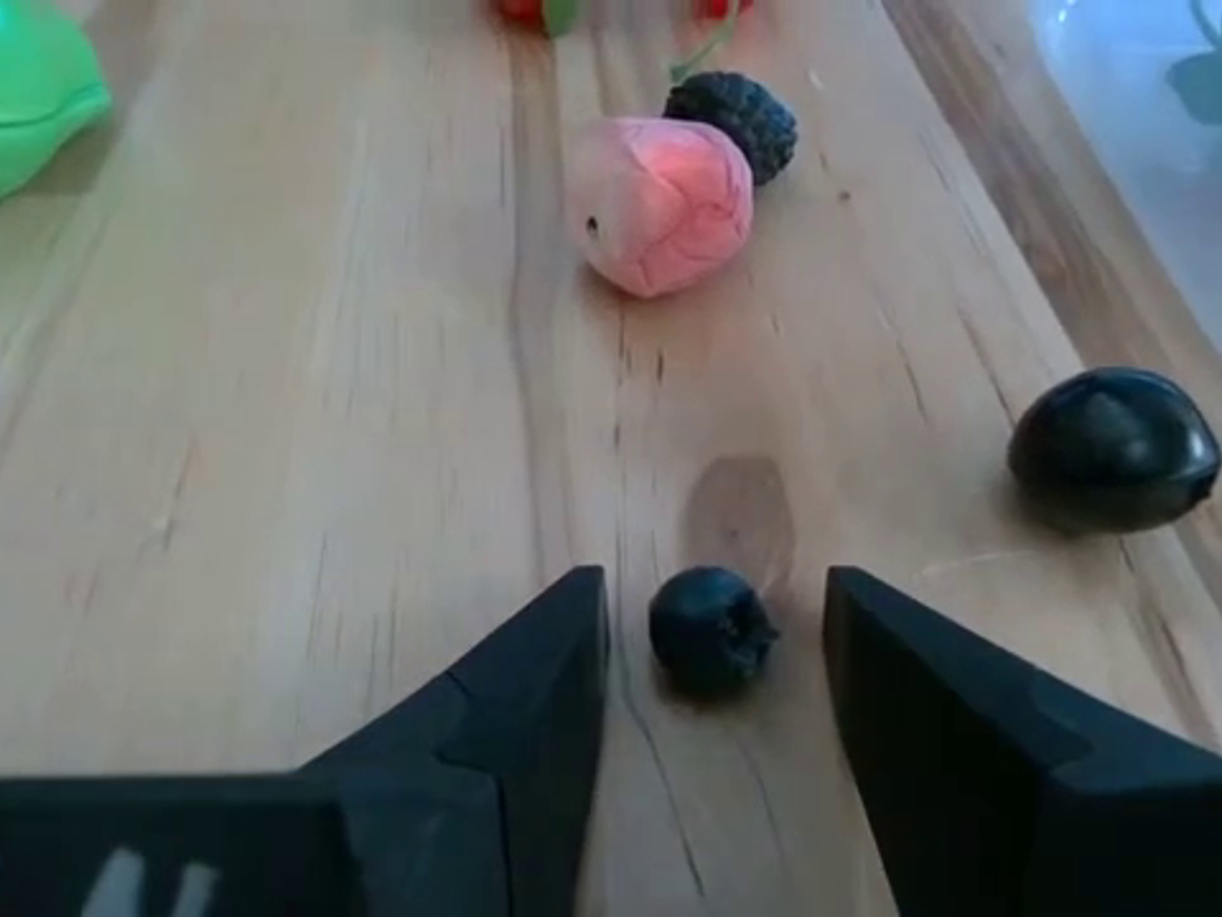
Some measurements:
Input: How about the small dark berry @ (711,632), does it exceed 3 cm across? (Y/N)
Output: N
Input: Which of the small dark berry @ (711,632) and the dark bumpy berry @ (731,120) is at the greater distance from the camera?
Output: dark bumpy berry
